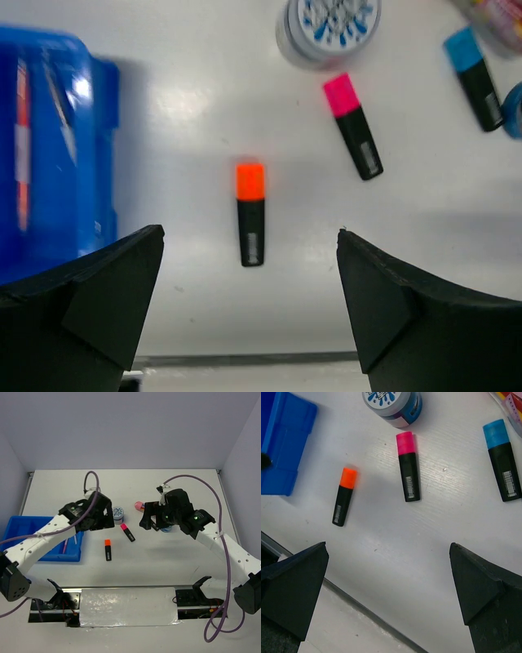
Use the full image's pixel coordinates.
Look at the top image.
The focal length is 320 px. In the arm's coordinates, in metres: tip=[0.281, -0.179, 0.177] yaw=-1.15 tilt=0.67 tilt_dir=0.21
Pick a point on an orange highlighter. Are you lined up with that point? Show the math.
Orange highlighter: pixel (250, 215)
Going straight down, the gripper lands at: (227, 177)
Offset right in the image ≈ 0.020 m
Offset up in the image ≈ -0.035 m
Image right, in the arm's axes = (cos(yaw), sin(yaw)) = (cos(-1.15), sin(-1.15)) = (0.408, -0.913)
Image up, in the arm's axes = (-sin(yaw), cos(yaw)) = (0.913, 0.408)
Move = offset right × image right + offset up × image up = 0.020 × (0.408, -0.913) + (-0.035) × (0.913, 0.408) = (-0.024, -0.033) m
Target = tip + move = (0.281, -0.179) + (-0.024, -0.033) = (0.257, -0.212) m
Length of the move = √((-0.024)² + (-0.033)²) = 0.041 m
Lined up (within 0.02 m)? 0.041 ≥ 0.02, so no
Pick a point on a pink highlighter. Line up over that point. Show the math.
Pink highlighter: pixel (352, 124)
Going straight down, the gripper lands at: (227, 177)
Offset right in the image ≈ 0.117 m
Offset up in the image ≈ 0.051 m
Image right, in the arm's axes = (cos(yaw), sin(yaw)) = (cos(-1.15), sin(-1.15)) = (0.408, -0.913)
Image up, in the arm's axes = (-sin(yaw), cos(yaw)) = (0.913, 0.408)
Move = offset right × image right + offset up × image up = 0.117 × (0.408, -0.913) + 0.051 × (0.913, 0.408) = (0.094, -0.086) m
Target = tip + move = (0.281, -0.179) + (0.094, -0.086) = (0.375, -0.265) m
Length of the move = √(0.094² + (-0.086)²) = 0.127 m
Already lined up (within 0.02 m)? 0.127 ≥ 0.02, so no
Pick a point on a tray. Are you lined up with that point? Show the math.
Tray: pixel (49, 147)
Going straight down, the gripper lands at: (227, 177)
Offset right in the image ≈ -0.157 m
Offset up in the image ≈ 0.031 m
Image right, in the arm's axes = (cos(yaw), sin(yaw)) = (cos(-1.15), sin(-1.15)) = (0.408, -0.913)
Image up, in the arm's axes = (-sin(yaw), cos(yaw)) = (0.913, 0.408)
Move = offset right × image right + offset up × image up = -0.157 × (0.408, -0.913) + 0.031 × (0.913, 0.408) = (-0.036, 0.156) m
Target = tip + move = (0.281, -0.179) + (-0.036, 0.156) = (0.245, -0.023) m
Length of the move = √((-0.036)² + 0.156²) = 0.160 m
Lined up (within 0.02 m)? 0.160 ≥ 0.02, so no
